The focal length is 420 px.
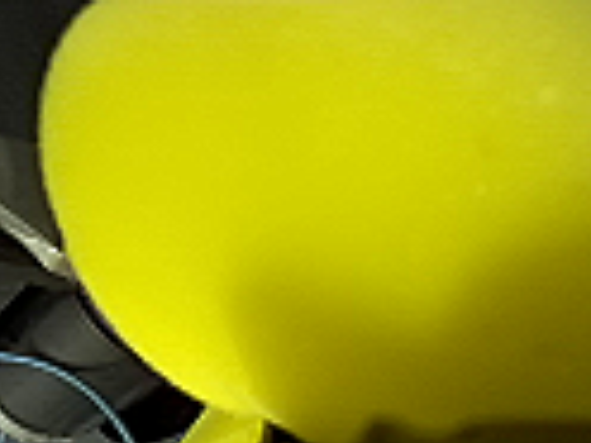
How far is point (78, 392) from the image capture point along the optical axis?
0.233 meters

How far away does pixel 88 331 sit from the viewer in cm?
21.5

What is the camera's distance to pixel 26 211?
198 millimetres

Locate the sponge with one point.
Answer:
(364, 202)

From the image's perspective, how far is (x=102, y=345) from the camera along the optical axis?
218 millimetres

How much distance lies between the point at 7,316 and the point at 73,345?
2.25 inches

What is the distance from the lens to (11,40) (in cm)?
34.8

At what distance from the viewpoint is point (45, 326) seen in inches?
8.80

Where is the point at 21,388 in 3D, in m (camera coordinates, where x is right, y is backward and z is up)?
(-0.167, -0.235, -0.102)

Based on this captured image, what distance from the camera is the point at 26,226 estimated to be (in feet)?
0.638

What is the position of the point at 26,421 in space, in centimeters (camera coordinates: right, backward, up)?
(-16.9, -24.2, -12.6)

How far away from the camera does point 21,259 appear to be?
19.7cm
